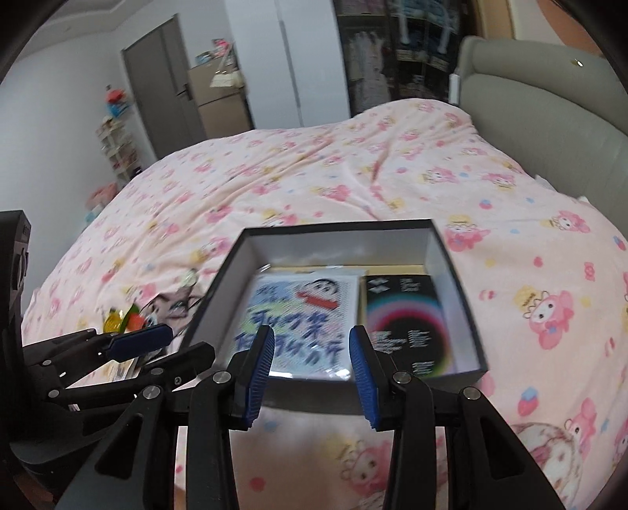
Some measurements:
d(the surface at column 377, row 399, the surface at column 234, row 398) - 5 centimetres
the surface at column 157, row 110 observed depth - 183 centimetres
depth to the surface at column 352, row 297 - 32 centimetres
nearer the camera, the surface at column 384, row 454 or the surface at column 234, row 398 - the surface at column 234, row 398
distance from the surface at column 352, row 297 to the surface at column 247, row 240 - 19 centimetres
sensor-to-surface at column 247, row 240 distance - 38 centimetres
